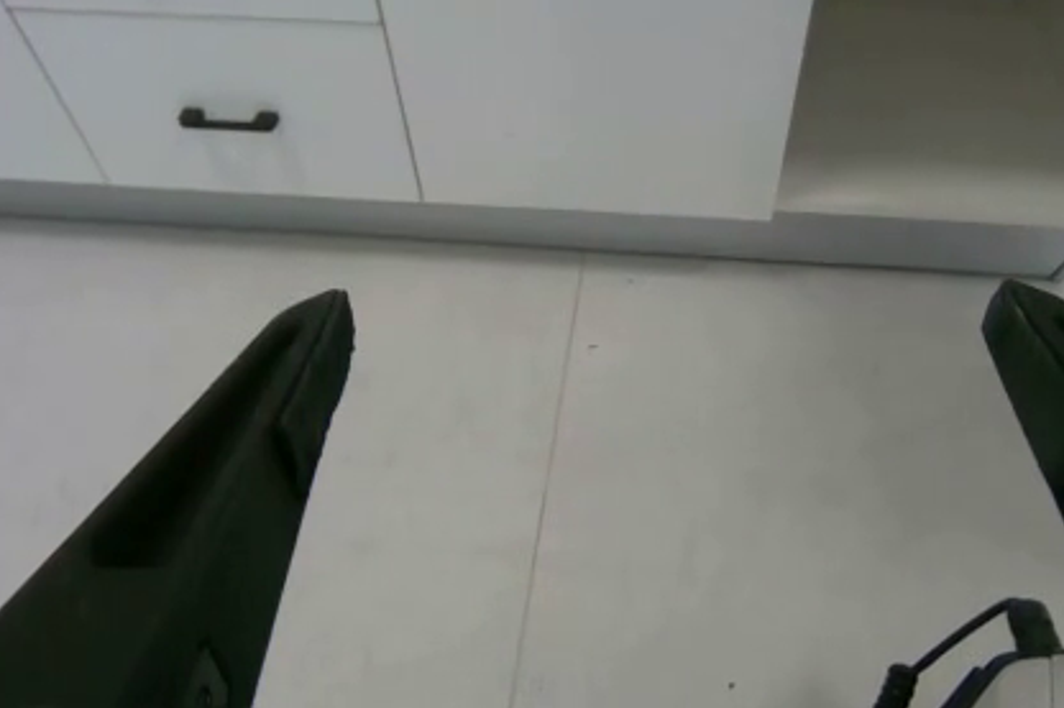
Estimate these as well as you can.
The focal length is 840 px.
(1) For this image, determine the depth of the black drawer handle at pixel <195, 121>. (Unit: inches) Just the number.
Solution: 31.8
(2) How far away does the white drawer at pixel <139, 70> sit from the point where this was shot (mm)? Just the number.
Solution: 788
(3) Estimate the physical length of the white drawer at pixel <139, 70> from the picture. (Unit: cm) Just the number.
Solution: 34.4
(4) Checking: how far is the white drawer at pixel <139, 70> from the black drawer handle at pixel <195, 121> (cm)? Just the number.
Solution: 6.5
